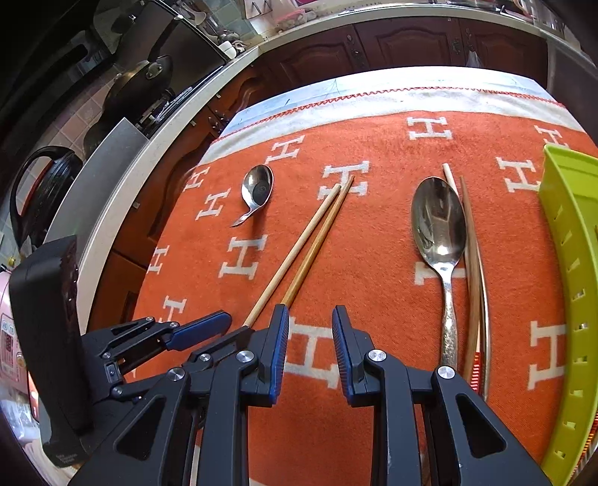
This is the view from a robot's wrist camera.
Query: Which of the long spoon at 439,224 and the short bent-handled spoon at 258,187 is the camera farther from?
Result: the short bent-handled spoon
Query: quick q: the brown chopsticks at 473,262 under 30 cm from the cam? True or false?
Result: true
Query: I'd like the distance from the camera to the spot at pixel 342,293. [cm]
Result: approx. 15.7 cm
